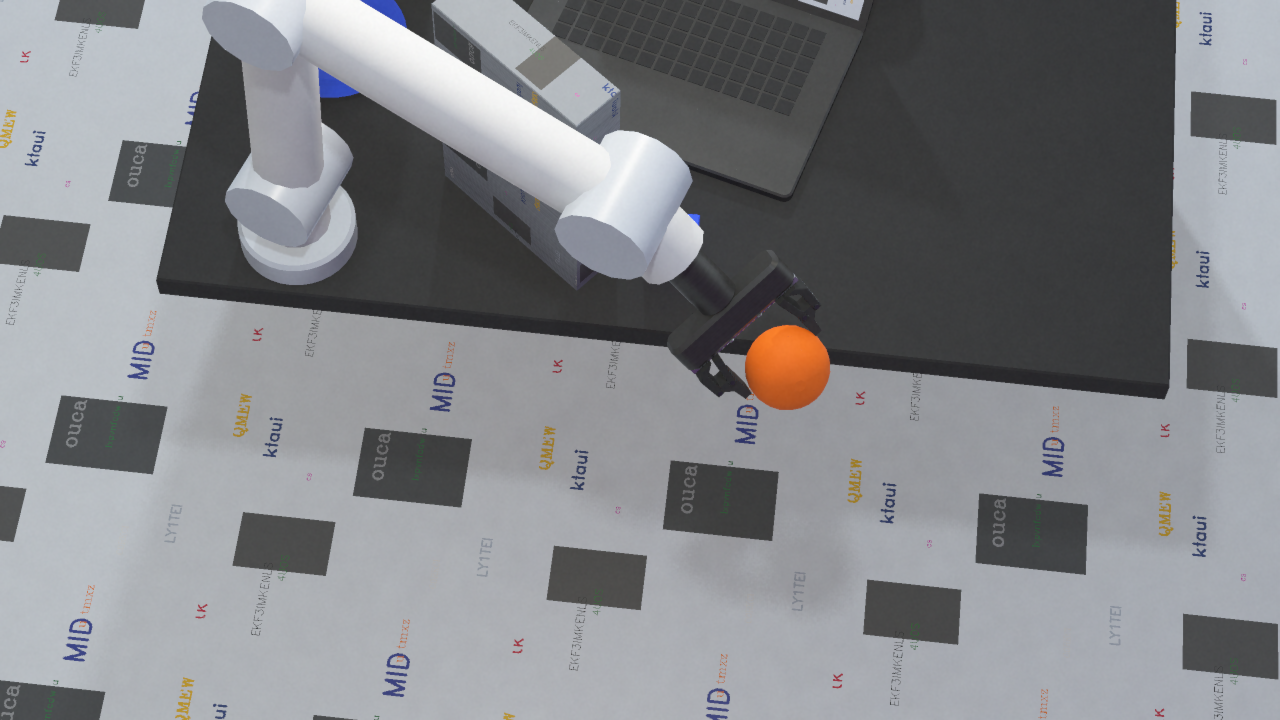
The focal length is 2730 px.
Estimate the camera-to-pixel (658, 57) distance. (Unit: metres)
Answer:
2.81
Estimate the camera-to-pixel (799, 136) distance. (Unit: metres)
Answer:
2.76
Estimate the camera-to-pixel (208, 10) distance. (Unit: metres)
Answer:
2.31
